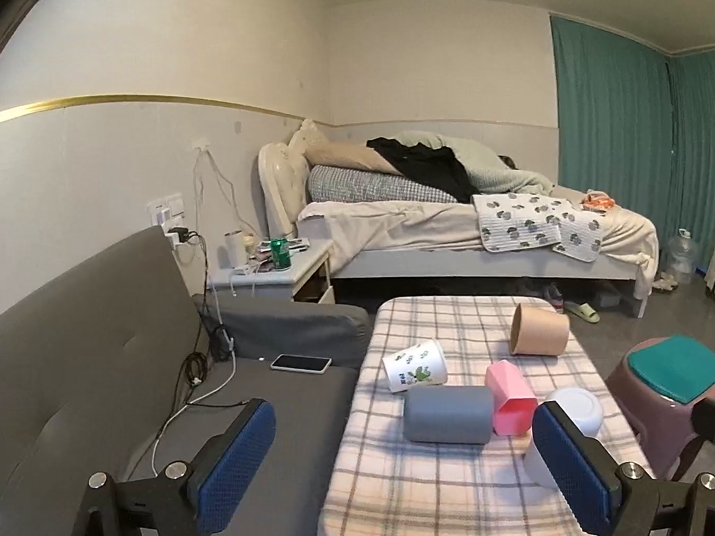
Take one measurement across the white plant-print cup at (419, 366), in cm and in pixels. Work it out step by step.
Real size ≈ 8.6 cm
Edges: (385, 376), (445, 359)
Size in the image = √((445 - 385)² + (376 - 359)²) = 62 px
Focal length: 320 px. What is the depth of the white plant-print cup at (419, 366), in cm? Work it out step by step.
Depth = focal length · real size / size in the image = 320 · 8.6 / 62 = 44.4 cm
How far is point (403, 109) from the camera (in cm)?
246.6
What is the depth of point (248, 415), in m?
0.092
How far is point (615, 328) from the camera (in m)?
1.506
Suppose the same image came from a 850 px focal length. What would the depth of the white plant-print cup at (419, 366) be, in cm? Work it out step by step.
Depth = focal length · real size / size in the image = 850 · 8.6 / 62 = 117.9 cm
